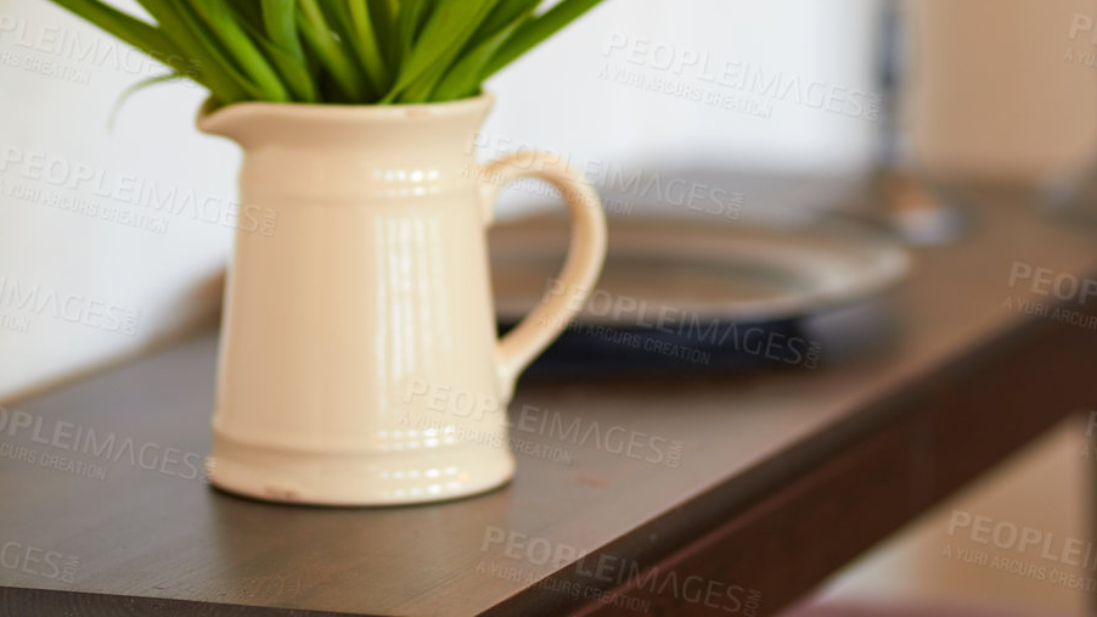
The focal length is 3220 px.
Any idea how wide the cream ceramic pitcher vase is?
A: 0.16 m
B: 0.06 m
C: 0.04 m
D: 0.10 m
A
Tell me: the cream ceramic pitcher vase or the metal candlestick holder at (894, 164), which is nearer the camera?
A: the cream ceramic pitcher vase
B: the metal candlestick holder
A
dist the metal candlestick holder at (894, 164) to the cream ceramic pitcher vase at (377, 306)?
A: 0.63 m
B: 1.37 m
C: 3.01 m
A
